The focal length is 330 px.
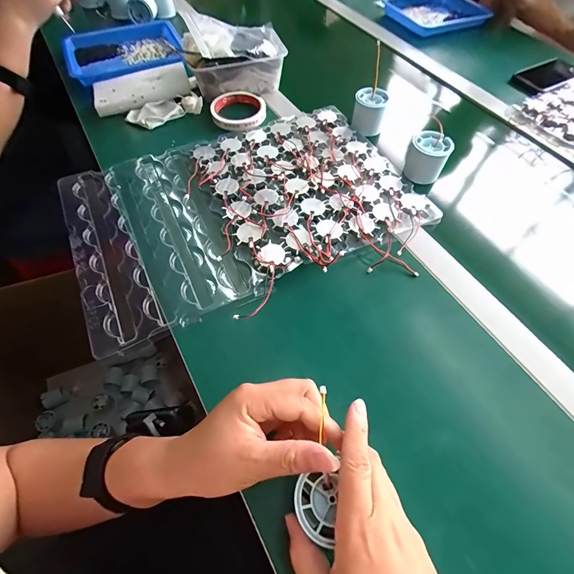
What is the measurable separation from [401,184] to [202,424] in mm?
400

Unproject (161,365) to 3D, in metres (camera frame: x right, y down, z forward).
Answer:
(-0.393, 0.246, 1.037)

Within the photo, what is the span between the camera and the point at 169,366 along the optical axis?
1.044 m

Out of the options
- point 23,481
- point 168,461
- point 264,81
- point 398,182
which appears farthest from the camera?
point 264,81

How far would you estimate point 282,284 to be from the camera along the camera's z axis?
383 mm

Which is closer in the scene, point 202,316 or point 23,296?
point 202,316

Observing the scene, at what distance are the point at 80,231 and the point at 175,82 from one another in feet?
1.122

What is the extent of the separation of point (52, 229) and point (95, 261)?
21.87 inches

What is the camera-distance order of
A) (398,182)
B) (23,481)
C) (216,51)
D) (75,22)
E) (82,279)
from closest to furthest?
(23,481) → (82,279) → (398,182) → (216,51) → (75,22)

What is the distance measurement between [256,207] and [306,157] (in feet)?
0.405

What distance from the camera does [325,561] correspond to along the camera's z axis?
0.218 m

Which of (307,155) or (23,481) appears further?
(307,155)

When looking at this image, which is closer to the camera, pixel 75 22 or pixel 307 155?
pixel 307 155

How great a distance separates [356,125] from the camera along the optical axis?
1.768 ft

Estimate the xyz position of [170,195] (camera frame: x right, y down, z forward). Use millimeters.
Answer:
(-160, -126, 453)

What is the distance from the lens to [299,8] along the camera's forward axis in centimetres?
118.7

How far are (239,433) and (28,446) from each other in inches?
9.86

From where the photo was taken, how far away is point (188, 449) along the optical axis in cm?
24.8

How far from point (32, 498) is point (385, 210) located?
48.5cm

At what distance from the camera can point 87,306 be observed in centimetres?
36.0

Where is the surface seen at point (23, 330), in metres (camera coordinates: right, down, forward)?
(-0.657, 0.110, 0.822)

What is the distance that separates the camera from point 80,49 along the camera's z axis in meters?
0.679

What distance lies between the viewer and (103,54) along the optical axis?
0.659m
